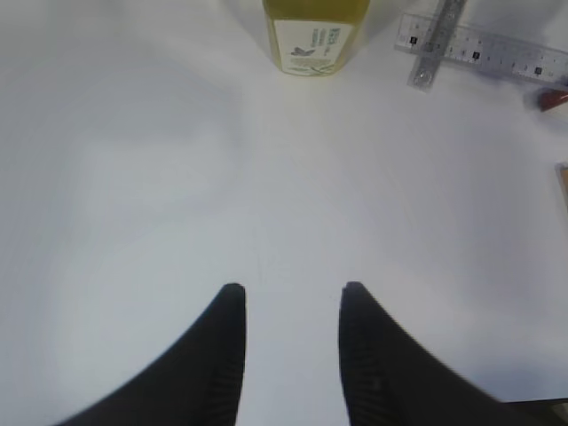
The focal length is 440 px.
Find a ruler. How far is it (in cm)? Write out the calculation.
Location: (485, 52)
Endpoints: (480, 71), (489, 33)
Size in the image = sqrt((489 - 480)^2 + (71 - 33)^2) = 39 px
Real size ≈ 3.1 cm
Distance = focal length * real size / size in the image = 440 * 3.1 / 39 = 35.0 cm
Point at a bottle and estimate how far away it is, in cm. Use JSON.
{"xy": [312, 33], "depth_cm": 25.5}
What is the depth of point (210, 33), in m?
0.361
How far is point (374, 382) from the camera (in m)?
0.081
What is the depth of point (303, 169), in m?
0.365
